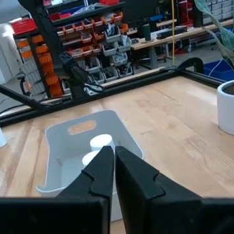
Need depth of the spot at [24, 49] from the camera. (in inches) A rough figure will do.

About 96 inches.

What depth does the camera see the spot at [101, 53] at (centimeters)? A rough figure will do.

Depth: 233 centimeters.

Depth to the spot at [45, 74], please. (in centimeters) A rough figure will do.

About 251 centimeters from the camera.

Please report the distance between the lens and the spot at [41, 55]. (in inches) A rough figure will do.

Around 95 inches.

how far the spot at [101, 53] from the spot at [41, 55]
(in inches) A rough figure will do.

About 28 inches apart.

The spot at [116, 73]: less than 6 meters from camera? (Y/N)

Y

